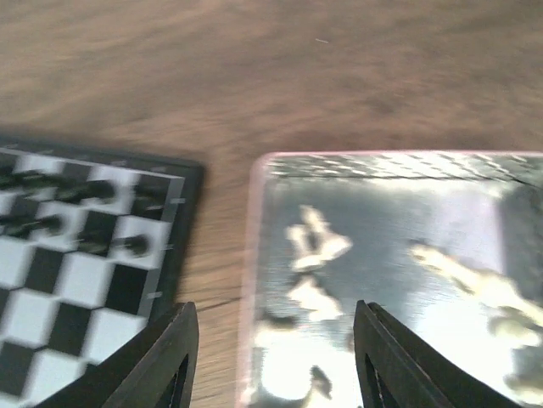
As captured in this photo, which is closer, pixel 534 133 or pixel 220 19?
pixel 534 133

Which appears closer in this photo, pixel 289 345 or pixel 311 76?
pixel 289 345

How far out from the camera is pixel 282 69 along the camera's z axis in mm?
255

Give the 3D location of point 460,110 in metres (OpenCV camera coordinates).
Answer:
(0.133, -0.065, 0.229)

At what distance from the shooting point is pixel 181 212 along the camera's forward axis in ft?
0.734

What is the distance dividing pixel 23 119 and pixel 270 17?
0.739 feet

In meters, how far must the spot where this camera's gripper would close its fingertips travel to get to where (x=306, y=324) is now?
0.122

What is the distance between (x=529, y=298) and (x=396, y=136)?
5.01 inches

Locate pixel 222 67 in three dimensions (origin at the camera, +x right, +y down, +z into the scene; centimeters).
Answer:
(-3.8, -10.9, 26.3)

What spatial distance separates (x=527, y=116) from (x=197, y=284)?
0.825 ft

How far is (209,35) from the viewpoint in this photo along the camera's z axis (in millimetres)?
272

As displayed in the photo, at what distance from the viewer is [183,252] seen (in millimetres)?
222

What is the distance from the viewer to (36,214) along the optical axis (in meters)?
0.237

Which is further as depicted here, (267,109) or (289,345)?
(267,109)

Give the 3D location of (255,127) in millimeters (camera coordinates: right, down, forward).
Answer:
(-10, -57, 247)

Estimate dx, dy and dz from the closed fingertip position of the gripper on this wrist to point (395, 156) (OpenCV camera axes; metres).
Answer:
(0.069, -0.061, 0.090)

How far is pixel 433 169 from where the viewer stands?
0.660 ft

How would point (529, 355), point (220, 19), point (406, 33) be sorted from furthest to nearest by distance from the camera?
point (220, 19), point (406, 33), point (529, 355)

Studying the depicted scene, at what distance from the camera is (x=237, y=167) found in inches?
9.53

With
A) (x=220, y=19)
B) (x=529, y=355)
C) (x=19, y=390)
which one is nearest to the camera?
(x=529, y=355)

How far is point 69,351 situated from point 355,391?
0.182 metres

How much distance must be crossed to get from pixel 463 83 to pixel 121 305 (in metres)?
0.279

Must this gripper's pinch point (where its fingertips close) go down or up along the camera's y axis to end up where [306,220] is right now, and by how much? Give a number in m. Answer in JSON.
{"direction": "up", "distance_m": 0.024}

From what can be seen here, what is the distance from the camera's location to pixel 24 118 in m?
0.279

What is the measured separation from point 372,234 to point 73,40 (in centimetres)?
30.2

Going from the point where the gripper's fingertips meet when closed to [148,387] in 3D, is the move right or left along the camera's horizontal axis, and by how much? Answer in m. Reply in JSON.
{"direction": "left", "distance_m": 0.025}

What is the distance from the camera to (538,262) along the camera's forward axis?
19.7 centimetres
